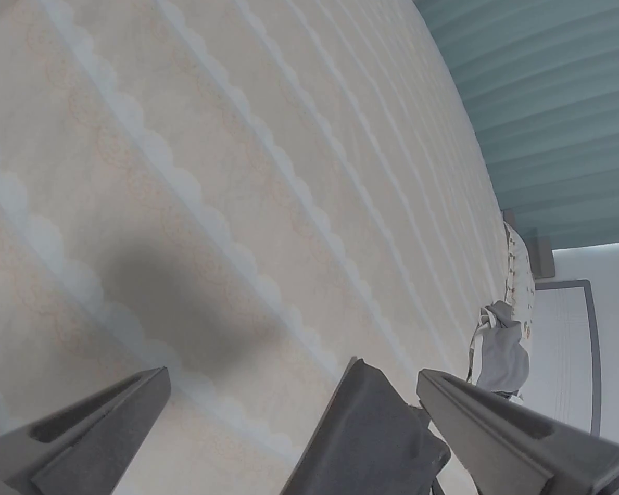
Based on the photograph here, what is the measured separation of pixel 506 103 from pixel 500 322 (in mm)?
1159

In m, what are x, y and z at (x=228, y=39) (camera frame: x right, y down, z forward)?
(-0.062, -0.166, 0.175)

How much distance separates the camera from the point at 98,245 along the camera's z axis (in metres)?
0.112

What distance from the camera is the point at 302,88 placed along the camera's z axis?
22.9 cm

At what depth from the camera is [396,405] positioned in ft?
0.833

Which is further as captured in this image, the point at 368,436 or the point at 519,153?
the point at 519,153

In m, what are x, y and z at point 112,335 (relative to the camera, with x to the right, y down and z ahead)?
(-0.098, 0.045, 0.111)

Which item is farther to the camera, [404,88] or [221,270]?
[404,88]

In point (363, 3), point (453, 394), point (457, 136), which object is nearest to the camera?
point (453, 394)

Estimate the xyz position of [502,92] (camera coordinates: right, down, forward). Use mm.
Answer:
(981, -765, 1075)

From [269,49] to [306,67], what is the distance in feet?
0.153

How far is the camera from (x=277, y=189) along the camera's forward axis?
0.645ft

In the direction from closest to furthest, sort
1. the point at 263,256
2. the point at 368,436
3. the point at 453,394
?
the point at 453,394
the point at 263,256
the point at 368,436

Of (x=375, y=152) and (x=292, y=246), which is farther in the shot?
(x=375, y=152)

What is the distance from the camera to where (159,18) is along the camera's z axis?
135 millimetres

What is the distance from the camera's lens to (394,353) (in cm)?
29.4

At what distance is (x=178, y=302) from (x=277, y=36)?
0.813 ft

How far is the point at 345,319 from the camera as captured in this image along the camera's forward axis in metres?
0.237

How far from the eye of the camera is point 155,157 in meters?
0.136

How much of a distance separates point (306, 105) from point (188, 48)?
0.114m

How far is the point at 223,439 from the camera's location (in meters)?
0.144

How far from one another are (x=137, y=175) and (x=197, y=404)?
0.135 metres

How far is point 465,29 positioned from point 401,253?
1.376 metres
